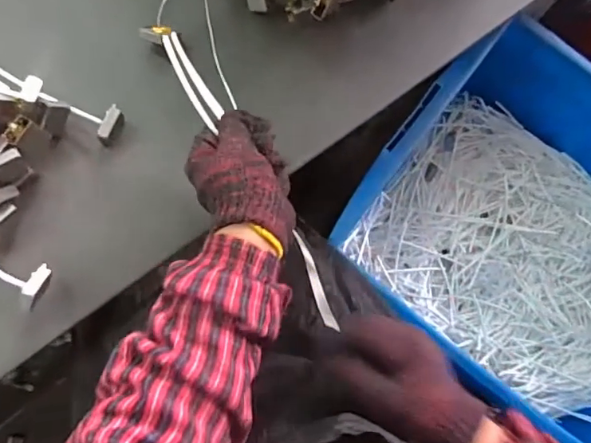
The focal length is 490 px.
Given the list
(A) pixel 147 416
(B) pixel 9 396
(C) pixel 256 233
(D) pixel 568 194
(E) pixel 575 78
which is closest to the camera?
(A) pixel 147 416

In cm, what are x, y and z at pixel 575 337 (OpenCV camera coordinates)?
(46.9, 19.4, 80.3)

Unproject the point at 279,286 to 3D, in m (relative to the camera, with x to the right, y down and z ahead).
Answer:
(-0.012, 0.051, 0.383)

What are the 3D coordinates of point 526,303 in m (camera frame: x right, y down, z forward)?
(0.391, 0.140, 0.814)

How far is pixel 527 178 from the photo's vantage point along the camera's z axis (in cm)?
80.1

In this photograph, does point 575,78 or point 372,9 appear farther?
point 575,78

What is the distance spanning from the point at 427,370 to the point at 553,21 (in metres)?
1.425

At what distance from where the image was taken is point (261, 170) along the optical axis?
389 mm

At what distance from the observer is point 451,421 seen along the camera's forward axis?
364 mm

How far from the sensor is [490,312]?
0.841m

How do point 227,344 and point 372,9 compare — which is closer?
point 227,344

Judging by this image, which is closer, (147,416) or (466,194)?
(147,416)

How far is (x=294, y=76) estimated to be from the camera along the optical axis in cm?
52.9

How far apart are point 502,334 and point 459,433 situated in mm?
525

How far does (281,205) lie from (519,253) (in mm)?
575

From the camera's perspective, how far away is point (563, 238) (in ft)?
2.612

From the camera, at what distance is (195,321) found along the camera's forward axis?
347mm

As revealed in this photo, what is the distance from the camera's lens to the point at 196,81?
44.3 centimetres

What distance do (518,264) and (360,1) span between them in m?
0.530

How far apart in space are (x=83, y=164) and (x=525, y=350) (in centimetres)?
72.9

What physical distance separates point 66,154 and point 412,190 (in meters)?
0.542

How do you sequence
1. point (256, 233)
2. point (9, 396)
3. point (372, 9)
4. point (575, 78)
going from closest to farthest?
point (256, 233) → point (372, 9) → point (575, 78) → point (9, 396)

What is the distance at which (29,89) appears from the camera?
446 millimetres
